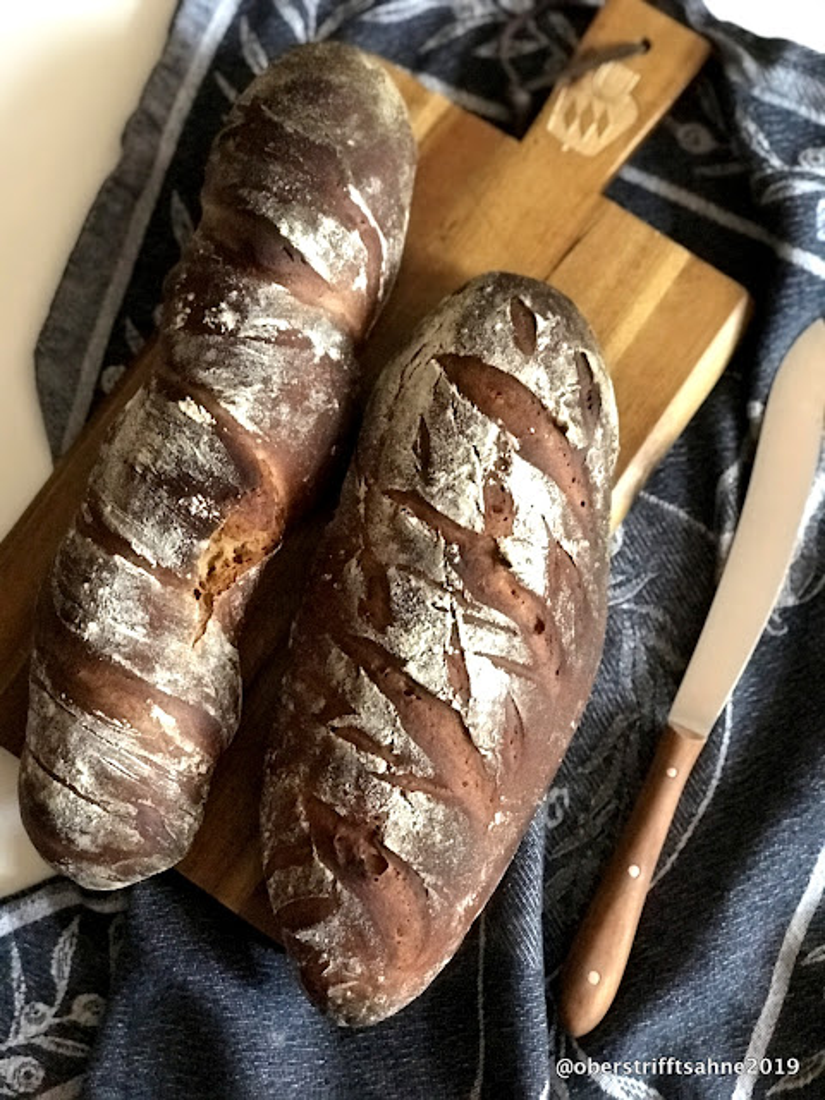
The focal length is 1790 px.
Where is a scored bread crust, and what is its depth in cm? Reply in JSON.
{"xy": [213, 463], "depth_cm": 63.2}
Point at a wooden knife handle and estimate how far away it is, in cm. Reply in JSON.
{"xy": [624, 889], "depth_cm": 66.6}
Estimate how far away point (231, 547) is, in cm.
64.5
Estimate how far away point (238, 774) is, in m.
0.682
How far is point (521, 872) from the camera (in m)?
0.668
